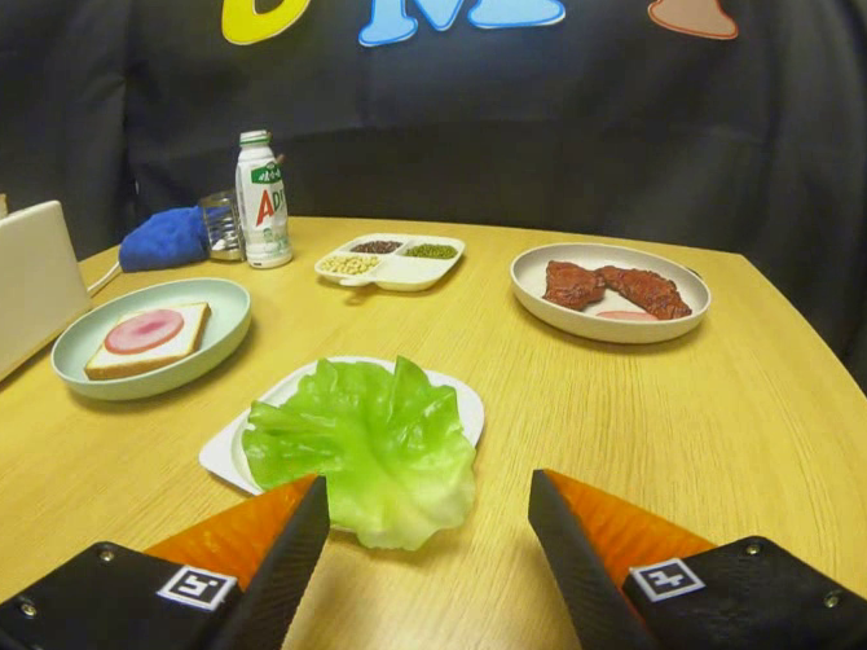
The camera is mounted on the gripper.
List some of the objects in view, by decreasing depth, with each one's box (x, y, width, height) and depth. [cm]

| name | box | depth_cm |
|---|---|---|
| blue cloth | [119, 207, 88, 66] | 55.1 |
| clear glass cup | [198, 190, 45, 72] | 53.2 |
| white bottle | [236, 131, 56, 137] | 48.4 |
| white divided tray | [314, 233, 151, 58] | 47.2 |
| white plate | [510, 243, 202, 101] | 44.1 |
| light green plate | [52, 278, 199, 122] | 39.1 |
| brown cooked meat | [543, 260, 61, 51] | 38.4 |
| brown cooked meat | [597, 265, 95, 55] | 37.2 |
| pink ham slice | [104, 308, 81, 47] | 31.3 |
| bread slice | [84, 302, 126, 77] | 26.3 |
| white plate | [199, 356, 285, 139] | 20.9 |
| green lettuce leaf | [242, 357, 233, 193] | 16.6 |

